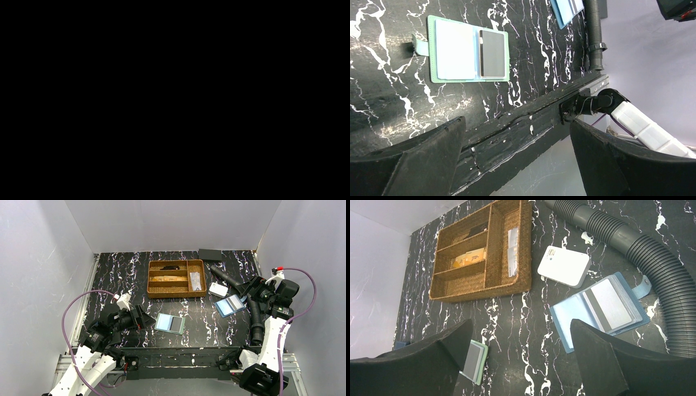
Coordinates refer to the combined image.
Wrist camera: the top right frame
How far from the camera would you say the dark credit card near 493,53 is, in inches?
approx. 13.6in
